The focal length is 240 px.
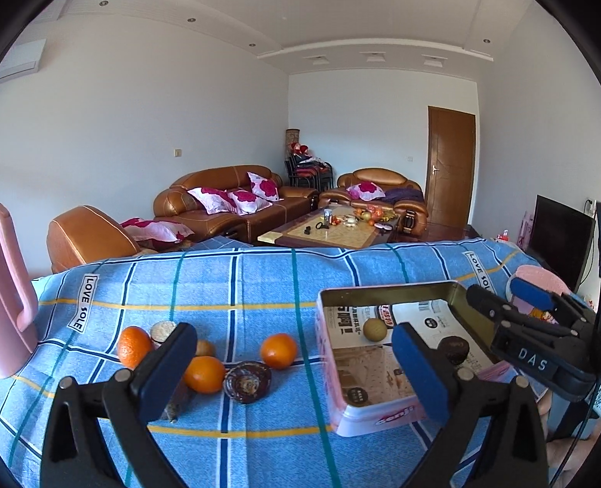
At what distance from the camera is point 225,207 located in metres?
2.121

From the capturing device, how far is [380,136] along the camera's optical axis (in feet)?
12.054

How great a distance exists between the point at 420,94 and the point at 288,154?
2738 millimetres

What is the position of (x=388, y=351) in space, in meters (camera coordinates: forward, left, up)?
(0.223, -0.096, -0.114)

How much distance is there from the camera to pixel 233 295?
278 millimetres

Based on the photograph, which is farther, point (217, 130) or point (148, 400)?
point (217, 130)

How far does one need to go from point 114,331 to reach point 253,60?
417.5 cm

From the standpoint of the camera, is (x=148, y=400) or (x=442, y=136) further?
(x=442, y=136)

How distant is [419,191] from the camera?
10.423 feet

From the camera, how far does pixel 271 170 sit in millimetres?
3940

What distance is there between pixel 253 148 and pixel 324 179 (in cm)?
131.5

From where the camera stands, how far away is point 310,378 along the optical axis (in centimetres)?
19.7

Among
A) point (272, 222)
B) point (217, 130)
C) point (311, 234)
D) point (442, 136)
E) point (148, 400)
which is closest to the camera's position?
point (148, 400)

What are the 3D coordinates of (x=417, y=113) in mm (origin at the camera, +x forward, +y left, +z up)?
(3296, -2036, 2294)

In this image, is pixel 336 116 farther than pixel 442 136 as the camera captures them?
Yes

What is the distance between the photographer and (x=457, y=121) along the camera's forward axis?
3.033 metres

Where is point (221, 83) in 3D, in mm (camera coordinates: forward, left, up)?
(2552, 1049, 2229)

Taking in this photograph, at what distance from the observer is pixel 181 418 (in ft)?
0.454

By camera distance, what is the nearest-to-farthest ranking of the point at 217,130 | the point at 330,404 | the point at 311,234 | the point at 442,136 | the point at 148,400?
the point at 148,400 → the point at 330,404 → the point at 311,234 → the point at 217,130 → the point at 442,136

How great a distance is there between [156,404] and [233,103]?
11.819 feet

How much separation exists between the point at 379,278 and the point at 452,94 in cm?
455.0

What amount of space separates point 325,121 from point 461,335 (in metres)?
4.433

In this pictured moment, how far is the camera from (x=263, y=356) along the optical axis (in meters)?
0.202
